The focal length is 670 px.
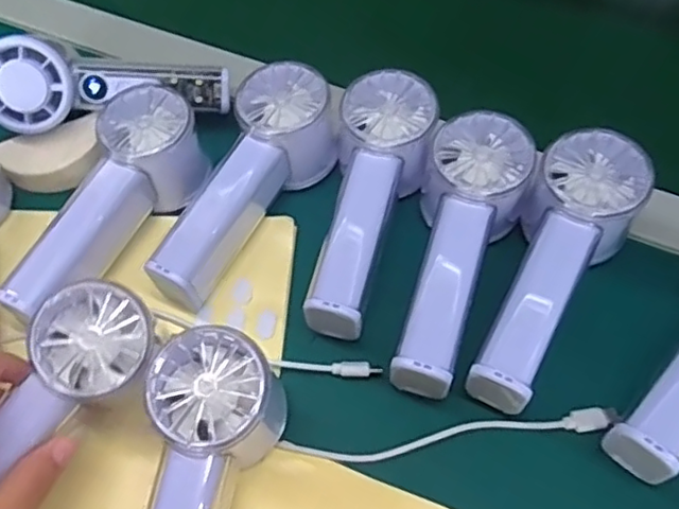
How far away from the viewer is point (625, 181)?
35.3 cm

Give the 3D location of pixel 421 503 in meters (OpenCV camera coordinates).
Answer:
(0.039, 0.118, 0.319)

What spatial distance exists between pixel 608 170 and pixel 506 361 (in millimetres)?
117

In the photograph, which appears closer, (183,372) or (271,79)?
(183,372)

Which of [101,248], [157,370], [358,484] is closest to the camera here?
[157,370]

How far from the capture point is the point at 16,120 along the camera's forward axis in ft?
1.335

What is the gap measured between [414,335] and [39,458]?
181 millimetres

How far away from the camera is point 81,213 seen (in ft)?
1.180

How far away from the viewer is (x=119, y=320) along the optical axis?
30.8 centimetres

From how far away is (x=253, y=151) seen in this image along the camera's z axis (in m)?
0.382

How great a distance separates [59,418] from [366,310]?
16.6cm

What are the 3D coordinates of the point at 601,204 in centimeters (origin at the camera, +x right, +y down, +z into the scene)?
(13.4, -2.6, 35.0)

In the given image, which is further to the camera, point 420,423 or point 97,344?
point 420,423

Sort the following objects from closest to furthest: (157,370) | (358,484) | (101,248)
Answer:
1. (157,370)
2. (358,484)
3. (101,248)

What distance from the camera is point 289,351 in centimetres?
36.3

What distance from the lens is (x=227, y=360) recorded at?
296 mm

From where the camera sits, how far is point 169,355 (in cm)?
29.6

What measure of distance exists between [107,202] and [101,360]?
101 millimetres

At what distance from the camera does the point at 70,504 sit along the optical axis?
1.074ft

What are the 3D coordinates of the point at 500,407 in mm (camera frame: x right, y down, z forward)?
(81, 78, 344)

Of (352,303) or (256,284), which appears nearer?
(352,303)

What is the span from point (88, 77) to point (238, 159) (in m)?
0.117

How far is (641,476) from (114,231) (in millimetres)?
301
